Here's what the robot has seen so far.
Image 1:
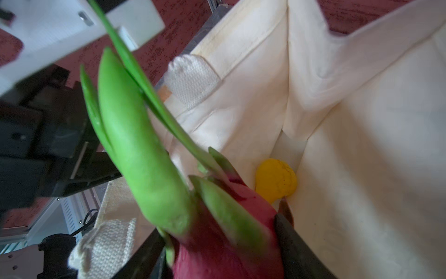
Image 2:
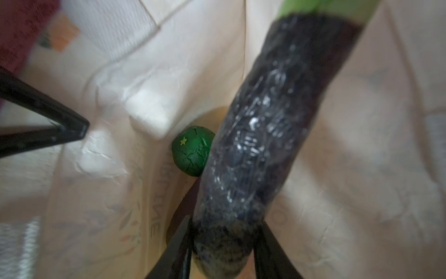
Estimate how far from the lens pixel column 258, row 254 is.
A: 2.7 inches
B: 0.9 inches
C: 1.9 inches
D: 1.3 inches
A
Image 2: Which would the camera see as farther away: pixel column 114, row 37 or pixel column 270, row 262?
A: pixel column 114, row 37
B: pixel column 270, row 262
A
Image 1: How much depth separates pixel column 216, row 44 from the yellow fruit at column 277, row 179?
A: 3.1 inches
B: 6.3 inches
B
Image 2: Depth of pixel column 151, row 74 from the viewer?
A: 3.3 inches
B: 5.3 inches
B
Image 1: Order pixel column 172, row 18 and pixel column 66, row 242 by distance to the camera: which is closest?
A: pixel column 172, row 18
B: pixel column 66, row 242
B
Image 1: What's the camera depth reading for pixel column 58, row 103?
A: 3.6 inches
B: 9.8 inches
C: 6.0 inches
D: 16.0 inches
A
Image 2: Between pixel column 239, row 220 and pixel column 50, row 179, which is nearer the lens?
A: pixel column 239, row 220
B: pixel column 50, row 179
A
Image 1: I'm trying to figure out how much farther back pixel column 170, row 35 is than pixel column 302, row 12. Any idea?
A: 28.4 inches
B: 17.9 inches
B
